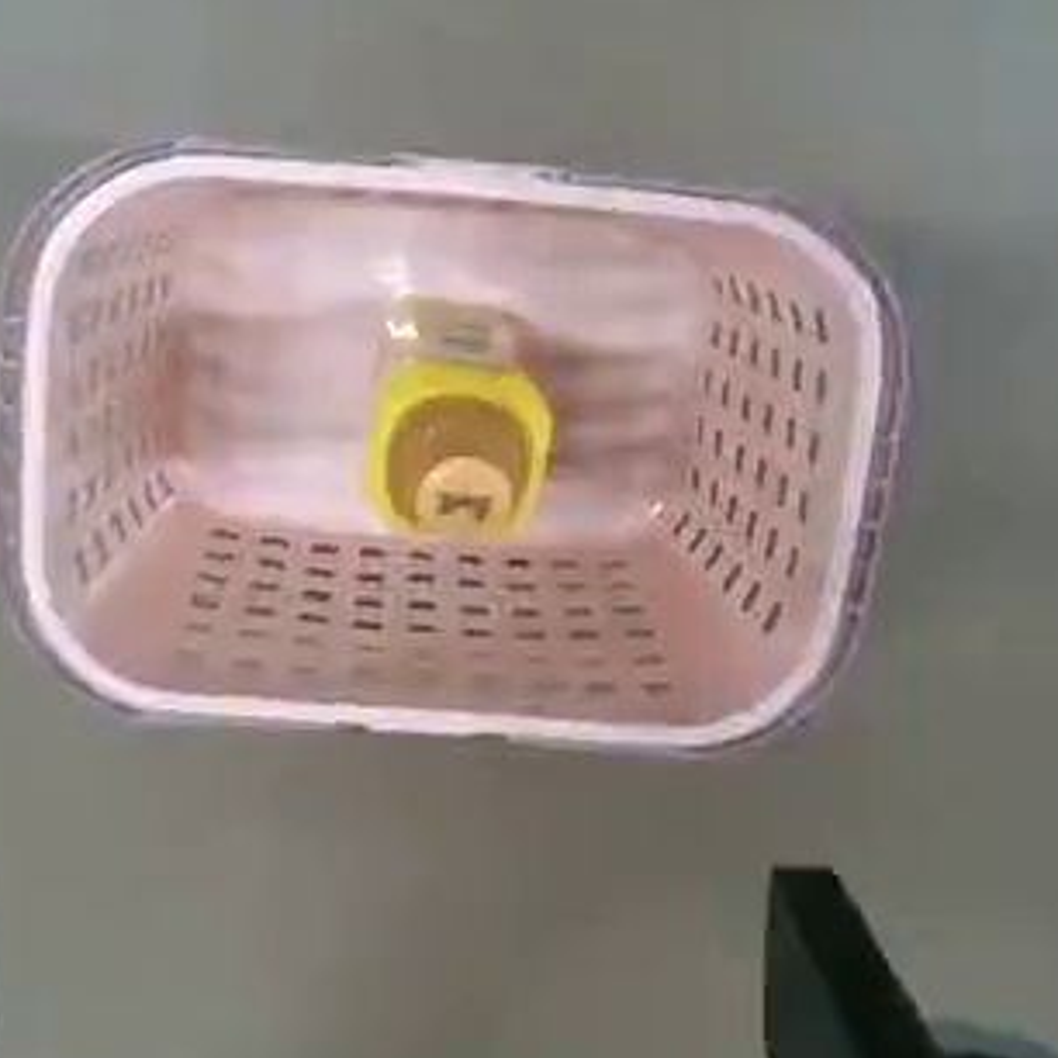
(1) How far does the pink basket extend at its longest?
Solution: Approximately 0.298 meters
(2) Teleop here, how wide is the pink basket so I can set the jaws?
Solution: Approximately 0.199 meters
